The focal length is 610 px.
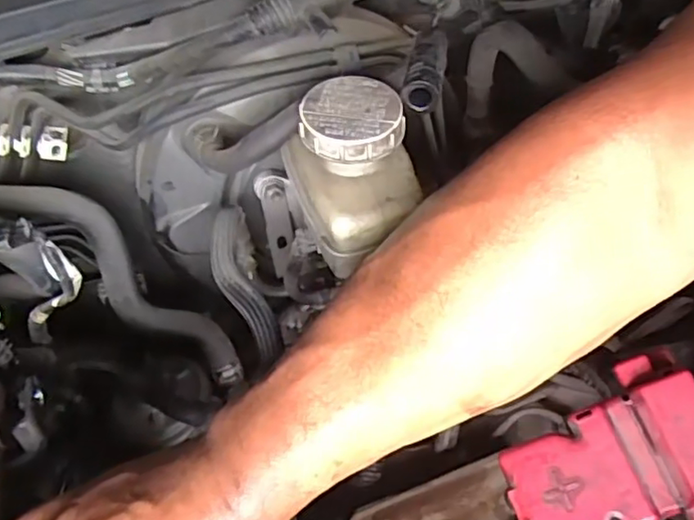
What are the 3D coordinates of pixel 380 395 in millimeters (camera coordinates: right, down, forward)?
(15, 58, 266)

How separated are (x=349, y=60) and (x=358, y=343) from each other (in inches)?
8.12

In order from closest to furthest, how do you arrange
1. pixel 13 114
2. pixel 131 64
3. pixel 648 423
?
pixel 648 423, pixel 131 64, pixel 13 114

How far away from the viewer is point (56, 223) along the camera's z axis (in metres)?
0.456

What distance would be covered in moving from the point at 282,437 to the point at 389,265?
91 millimetres

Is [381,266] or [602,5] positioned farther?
[602,5]

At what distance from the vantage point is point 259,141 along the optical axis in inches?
14.20

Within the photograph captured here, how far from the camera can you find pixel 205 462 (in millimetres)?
294

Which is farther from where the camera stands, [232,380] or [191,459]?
[232,380]

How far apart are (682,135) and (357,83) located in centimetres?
17.4

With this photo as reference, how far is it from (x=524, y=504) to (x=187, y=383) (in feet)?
0.957

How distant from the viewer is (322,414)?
27.5cm

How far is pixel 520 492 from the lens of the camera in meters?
0.277

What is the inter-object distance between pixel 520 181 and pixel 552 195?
0.013 m

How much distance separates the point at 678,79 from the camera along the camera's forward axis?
209 mm

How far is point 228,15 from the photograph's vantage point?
368 millimetres

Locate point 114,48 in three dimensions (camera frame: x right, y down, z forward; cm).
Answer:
(-14.6, -13.3, 38.2)

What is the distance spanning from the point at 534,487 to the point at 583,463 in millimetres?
24

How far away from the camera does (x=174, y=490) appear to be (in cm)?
28.6

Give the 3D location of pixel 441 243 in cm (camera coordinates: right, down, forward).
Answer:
(3.9, -0.7, 25.0)

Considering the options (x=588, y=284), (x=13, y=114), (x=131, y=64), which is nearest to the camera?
(x=588, y=284)

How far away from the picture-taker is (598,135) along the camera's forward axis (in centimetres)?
22.2
